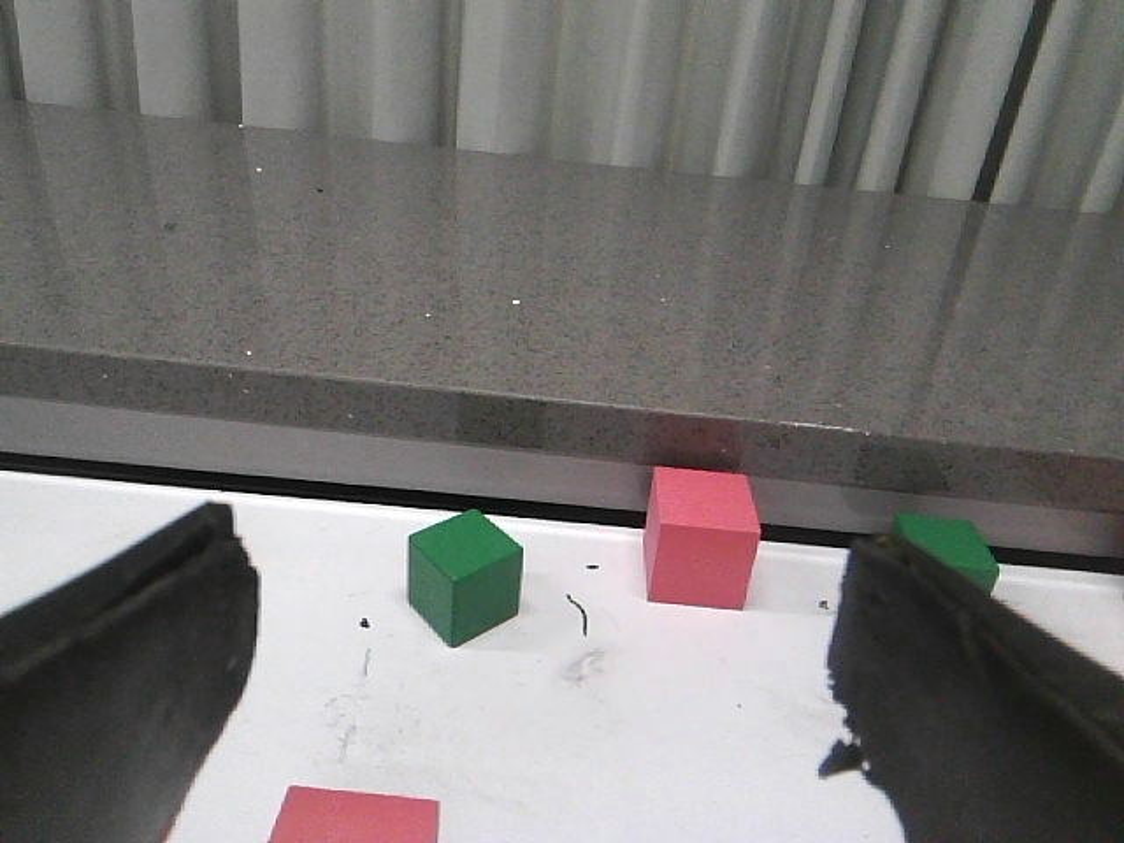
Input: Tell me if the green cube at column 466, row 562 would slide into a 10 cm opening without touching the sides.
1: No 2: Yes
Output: 2
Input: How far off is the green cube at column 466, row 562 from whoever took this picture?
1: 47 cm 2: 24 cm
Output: 1
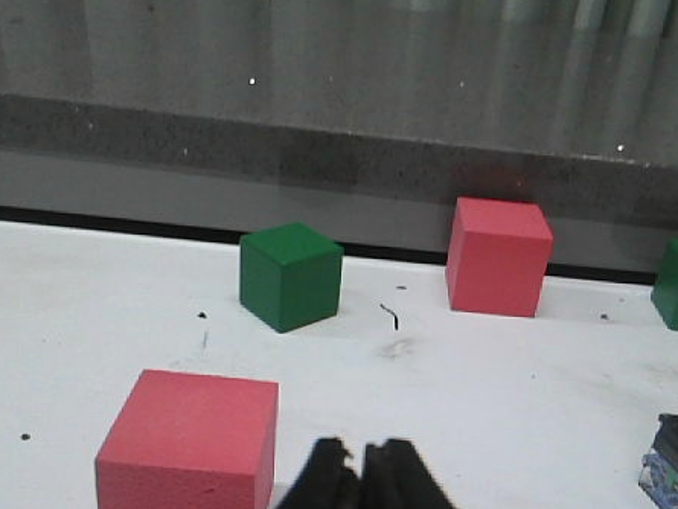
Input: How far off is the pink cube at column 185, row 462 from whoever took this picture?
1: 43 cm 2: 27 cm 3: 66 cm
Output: 2
